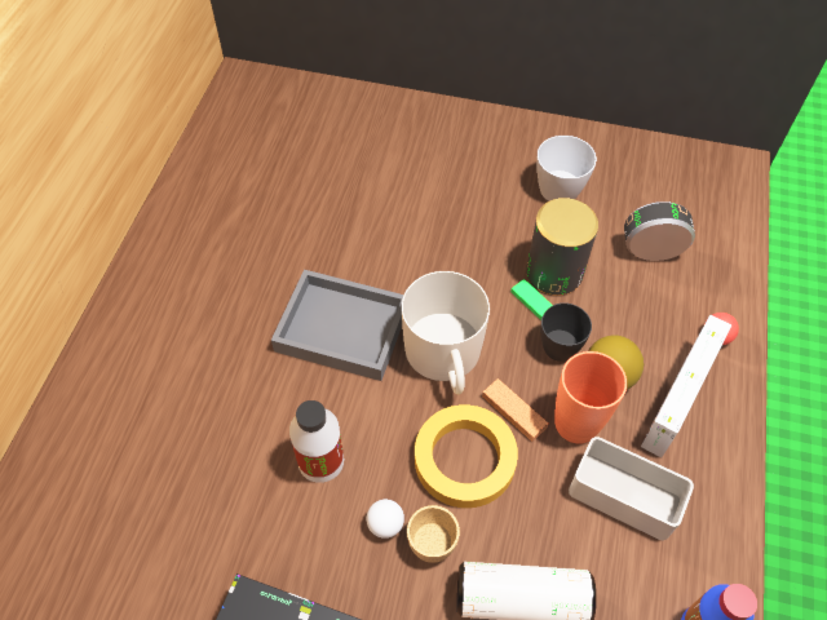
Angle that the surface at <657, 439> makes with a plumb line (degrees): 0
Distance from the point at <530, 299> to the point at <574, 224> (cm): 11.6
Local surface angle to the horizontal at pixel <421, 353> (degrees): 88
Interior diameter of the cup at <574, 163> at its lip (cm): 7.6
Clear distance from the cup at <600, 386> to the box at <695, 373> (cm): 4.2
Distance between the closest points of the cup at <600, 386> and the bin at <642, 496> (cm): 0.8
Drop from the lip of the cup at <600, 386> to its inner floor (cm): 10.0
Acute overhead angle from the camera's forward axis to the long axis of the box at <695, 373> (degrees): 32
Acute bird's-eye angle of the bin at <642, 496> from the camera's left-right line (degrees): 28
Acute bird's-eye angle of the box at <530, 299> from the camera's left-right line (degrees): 51
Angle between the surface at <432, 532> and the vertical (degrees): 90
